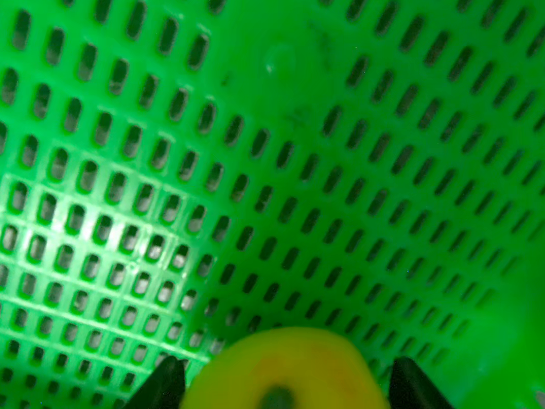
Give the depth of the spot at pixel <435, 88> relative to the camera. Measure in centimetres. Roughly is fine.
8
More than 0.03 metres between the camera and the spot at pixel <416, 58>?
yes
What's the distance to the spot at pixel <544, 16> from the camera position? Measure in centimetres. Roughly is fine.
7
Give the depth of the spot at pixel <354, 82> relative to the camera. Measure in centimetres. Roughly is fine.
8
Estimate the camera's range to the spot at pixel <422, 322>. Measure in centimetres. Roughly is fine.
11
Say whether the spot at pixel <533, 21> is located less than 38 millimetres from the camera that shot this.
no
